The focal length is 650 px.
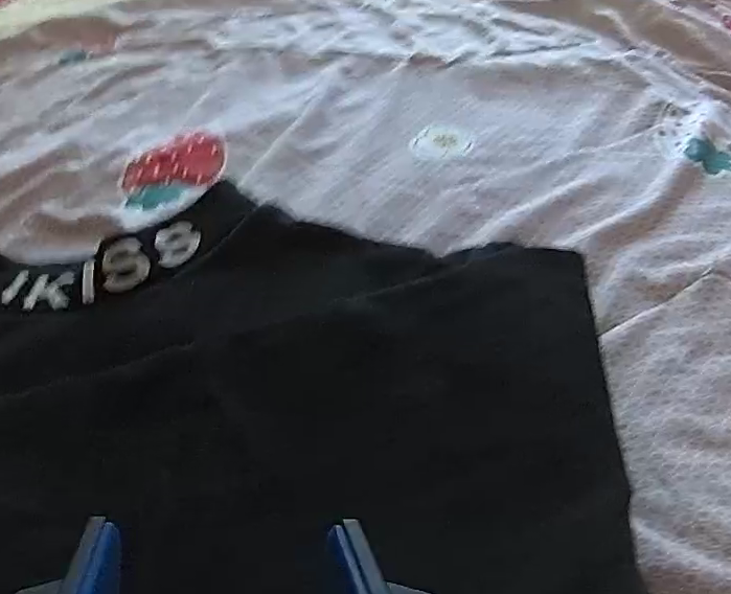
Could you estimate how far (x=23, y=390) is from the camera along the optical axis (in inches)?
8.21

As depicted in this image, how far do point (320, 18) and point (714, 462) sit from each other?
430 mm

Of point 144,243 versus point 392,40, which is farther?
point 392,40

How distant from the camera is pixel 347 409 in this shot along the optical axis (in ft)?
0.624

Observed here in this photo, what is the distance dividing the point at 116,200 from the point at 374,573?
0.275m

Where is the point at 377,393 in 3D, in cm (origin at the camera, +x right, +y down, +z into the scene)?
(0.4, 2.9, 19.3)

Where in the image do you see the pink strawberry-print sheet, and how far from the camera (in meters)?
(542,91), 0.363 meters

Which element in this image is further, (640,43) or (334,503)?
(640,43)

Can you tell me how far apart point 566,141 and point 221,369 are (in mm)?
222

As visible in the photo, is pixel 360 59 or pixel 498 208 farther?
pixel 360 59

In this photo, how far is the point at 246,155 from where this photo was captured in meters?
0.338

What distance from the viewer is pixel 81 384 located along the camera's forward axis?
0.682 ft

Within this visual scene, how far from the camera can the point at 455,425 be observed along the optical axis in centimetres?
18.2

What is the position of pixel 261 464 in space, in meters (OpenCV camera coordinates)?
(-0.029, 0.048, 0.179)

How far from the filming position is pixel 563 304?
211mm

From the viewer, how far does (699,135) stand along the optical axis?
31.5 cm

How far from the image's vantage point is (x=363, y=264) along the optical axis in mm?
246

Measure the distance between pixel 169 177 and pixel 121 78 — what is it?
0.167 metres
